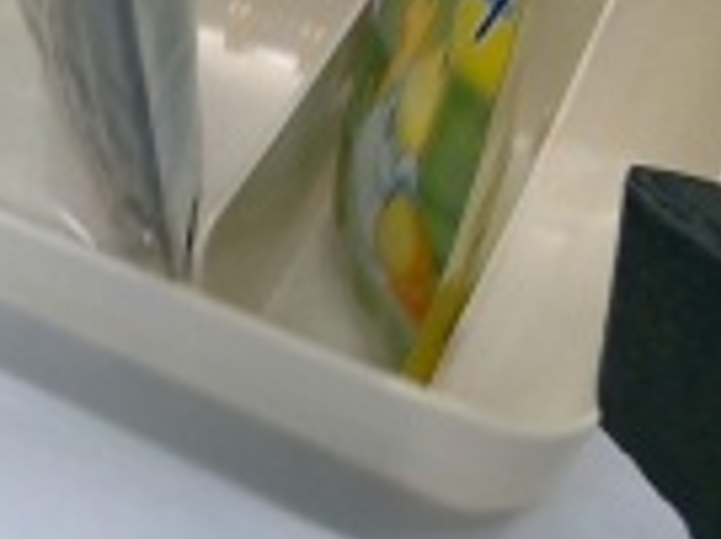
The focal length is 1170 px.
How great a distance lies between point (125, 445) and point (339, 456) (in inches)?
2.00

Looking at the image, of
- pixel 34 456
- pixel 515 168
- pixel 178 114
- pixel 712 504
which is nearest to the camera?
pixel 712 504

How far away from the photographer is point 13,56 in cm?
35.2

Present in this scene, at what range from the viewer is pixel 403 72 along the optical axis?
24.5 centimetres

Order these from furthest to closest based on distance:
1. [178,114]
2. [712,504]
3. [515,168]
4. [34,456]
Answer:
[515,168] → [34,456] → [178,114] → [712,504]

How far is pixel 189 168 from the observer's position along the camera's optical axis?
0.240 m

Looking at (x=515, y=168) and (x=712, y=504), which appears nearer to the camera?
(x=712, y=504)

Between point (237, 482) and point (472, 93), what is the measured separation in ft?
0.363

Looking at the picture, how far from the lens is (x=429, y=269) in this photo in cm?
24.4

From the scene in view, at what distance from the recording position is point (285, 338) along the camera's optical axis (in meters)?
0.239

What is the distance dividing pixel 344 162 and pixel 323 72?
0.078 feet

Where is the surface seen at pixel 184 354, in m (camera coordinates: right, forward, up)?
(-0.041, 0.264, -0.019)

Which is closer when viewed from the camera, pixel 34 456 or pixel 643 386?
pixel 643 386

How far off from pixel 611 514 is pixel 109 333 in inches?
4.83

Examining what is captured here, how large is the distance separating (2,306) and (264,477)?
0.083 meters

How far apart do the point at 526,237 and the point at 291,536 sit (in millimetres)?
111

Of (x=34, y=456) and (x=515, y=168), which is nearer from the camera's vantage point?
(x=34, y=456)

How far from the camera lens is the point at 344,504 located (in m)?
0.275

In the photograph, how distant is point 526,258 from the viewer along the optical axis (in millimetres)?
325

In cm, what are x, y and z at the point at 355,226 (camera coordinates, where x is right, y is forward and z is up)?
(-0.2, 27.5, 1.0)

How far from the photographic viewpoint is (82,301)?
265 mm

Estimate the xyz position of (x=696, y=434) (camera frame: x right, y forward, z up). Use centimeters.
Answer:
(2.5, 9.5, -1.2)

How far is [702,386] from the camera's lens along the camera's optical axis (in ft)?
0.308
